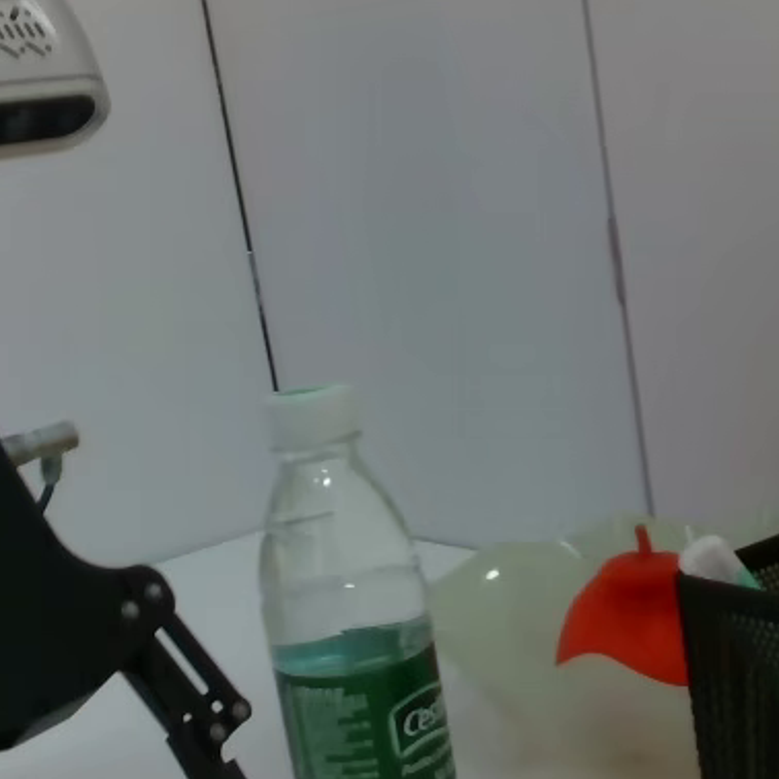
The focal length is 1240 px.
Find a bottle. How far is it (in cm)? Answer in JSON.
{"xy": [349, 627], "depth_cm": 42.4}
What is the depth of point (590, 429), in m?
0.747
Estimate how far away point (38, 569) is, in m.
0.331
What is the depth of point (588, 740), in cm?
51.1
